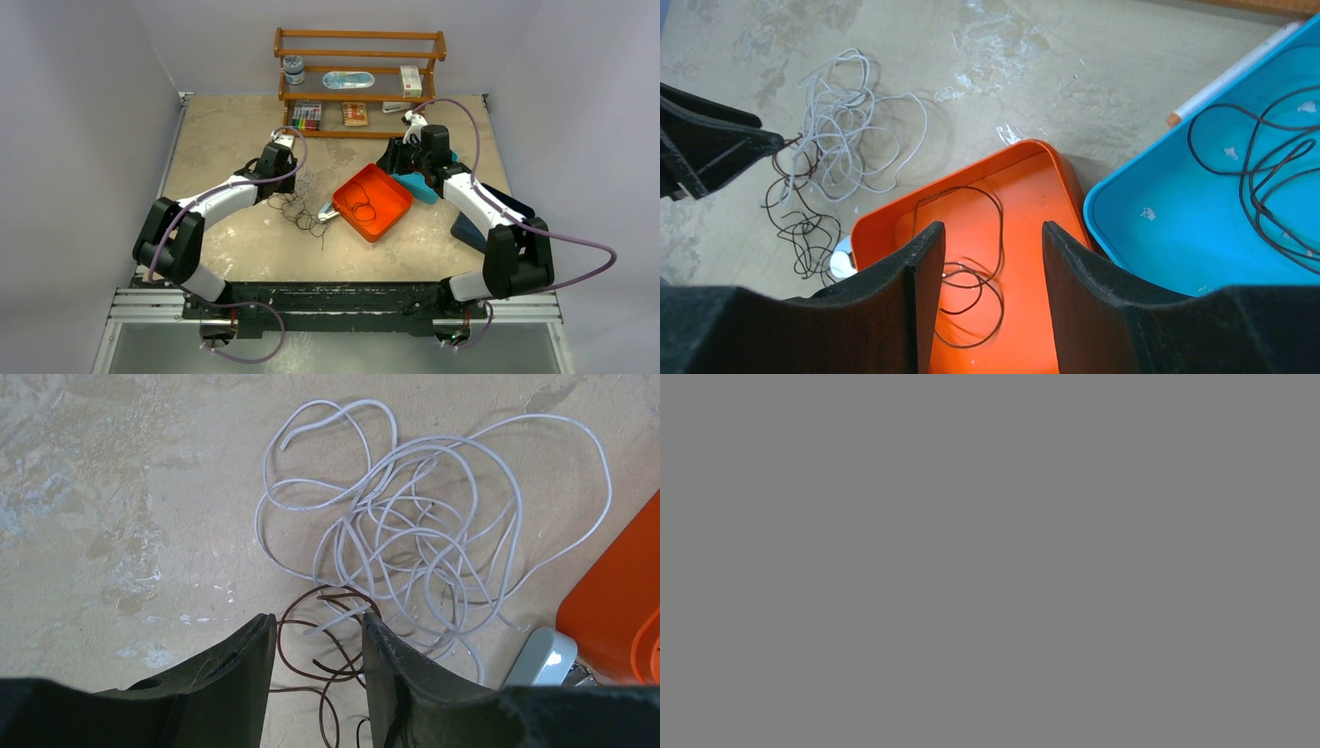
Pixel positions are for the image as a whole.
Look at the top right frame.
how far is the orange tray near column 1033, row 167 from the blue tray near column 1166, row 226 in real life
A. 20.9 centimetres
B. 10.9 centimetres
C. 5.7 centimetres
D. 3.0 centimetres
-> B
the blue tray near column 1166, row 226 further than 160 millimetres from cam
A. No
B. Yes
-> B
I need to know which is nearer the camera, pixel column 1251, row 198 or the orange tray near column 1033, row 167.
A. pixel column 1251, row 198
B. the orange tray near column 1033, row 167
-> A
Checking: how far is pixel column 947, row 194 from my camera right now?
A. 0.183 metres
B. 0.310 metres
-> B
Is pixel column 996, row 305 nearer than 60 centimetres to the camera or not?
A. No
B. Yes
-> B
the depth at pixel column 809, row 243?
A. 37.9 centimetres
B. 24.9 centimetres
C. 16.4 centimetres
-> A
